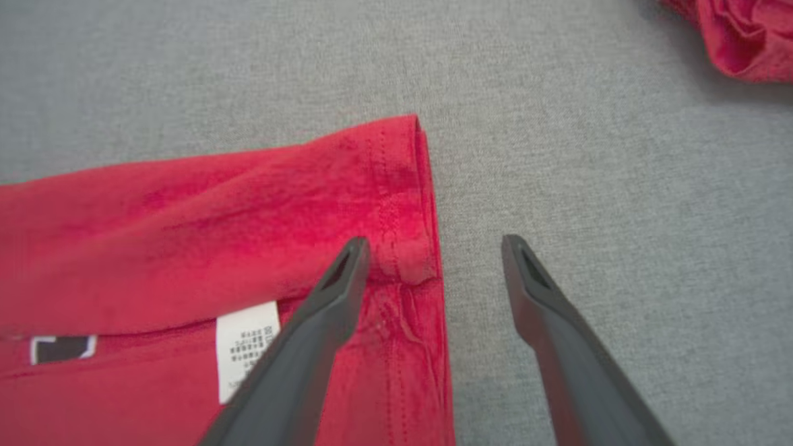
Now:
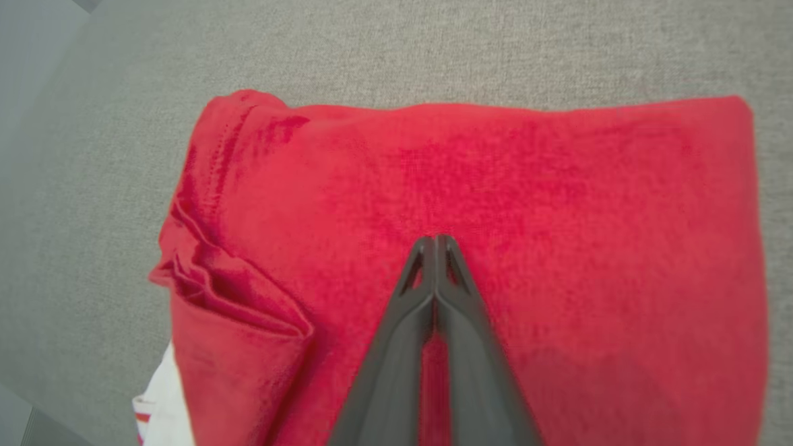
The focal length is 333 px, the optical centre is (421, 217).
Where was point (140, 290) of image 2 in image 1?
out of view
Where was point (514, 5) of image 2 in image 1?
[155, 55]
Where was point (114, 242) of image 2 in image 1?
out of view
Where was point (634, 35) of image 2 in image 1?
[235, 74]
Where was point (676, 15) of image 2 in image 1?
[265, 57]
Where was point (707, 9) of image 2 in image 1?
[287, 52]
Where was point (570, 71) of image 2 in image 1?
[186, 105]
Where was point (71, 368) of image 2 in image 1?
out of view
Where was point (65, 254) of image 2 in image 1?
out of view
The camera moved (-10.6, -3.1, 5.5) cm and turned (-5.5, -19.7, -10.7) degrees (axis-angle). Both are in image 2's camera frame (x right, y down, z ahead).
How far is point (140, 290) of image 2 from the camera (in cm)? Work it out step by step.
Match in image 1: out of view, so can't triangulate
Depth by eye ≈ 18.4 cm
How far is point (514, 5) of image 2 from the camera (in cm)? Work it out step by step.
Match in image 1: (155, 55)
Lens distortion: too large to triangulate
Depth by eye ≈ 15.7 cm
